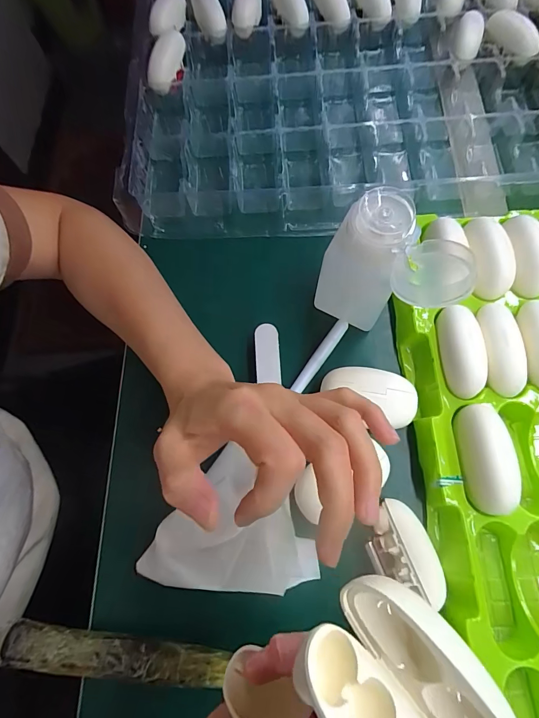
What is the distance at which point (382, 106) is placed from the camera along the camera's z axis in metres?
0.376

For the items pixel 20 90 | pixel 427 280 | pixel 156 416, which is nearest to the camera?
pixel 427 280

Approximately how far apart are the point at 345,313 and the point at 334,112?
9.64 inches

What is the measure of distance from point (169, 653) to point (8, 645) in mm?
104

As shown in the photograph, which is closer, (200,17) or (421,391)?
(421,391)

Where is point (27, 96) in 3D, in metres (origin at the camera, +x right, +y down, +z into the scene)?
(-0.925, -1.007, 1.426)

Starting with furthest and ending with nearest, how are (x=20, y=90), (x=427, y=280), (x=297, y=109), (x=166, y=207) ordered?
1. (x=20, y=90)
2. (x=297, y=109)
3. (x=166, y=207)
4. (x=427, y=280)

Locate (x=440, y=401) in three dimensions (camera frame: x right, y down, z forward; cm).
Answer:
(12.0, 3.0, 25.0)

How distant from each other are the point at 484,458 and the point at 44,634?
30.3 centimetres

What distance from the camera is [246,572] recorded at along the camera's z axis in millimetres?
238

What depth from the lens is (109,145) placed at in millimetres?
1500

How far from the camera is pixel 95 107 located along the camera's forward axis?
4.615 ft

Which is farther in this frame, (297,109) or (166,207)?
(297,109)

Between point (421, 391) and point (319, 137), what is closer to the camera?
point (421, 391)

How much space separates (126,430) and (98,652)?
9.68 inches

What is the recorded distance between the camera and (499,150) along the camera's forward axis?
357mm

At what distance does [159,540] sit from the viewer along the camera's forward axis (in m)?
0.244

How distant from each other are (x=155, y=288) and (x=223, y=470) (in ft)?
0.470

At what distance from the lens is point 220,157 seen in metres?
0.361

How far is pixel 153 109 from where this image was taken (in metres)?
0.373

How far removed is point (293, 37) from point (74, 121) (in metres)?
1.453

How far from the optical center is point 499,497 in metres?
0.223

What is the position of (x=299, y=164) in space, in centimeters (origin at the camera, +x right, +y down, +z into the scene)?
(3.0, -18.9, 35.3)
